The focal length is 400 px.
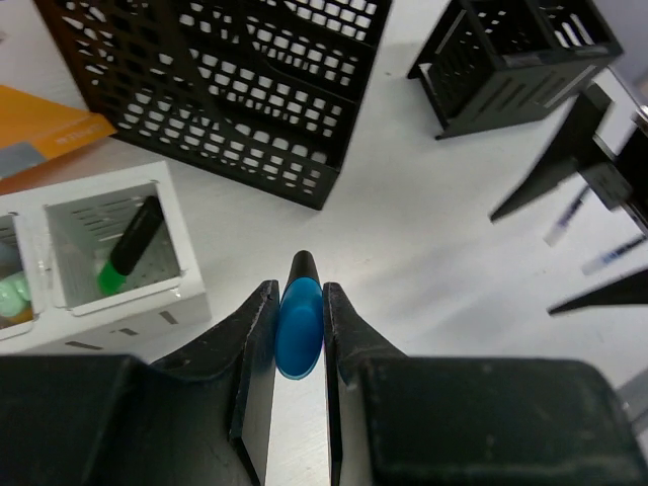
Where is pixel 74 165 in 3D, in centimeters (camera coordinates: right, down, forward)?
(-25.4, -8.5, 41.4)

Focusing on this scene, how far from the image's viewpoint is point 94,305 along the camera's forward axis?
255 millimetres

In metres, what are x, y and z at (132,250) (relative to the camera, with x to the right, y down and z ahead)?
(-0.147, 0.003, 0.315)

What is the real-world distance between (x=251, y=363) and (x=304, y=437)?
336 millimetres

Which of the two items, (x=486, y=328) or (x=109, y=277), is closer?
(x=109, y=277)

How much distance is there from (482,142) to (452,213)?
12.5cm

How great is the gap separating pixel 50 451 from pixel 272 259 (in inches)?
15.65

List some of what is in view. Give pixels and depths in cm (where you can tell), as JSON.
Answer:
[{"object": "blue pen", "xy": [301, 324], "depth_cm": 11.8}, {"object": "black-and-green marker", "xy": [133, 243], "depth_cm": 31.1}, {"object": "black mesh file rack", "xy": [232, 81]}, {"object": "white organiser box", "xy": [110, 253]}]

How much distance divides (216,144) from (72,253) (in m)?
0.164

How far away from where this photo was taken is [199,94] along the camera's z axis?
1.064 feet

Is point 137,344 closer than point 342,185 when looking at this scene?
Yes

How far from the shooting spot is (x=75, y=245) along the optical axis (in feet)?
1.003

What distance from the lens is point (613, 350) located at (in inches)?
18.71

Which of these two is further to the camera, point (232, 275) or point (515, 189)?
point (232, 275)

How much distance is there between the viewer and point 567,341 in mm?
467

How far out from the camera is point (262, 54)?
0.501 meters

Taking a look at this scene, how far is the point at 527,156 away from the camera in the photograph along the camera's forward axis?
0.547 m

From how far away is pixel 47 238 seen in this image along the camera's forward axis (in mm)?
261
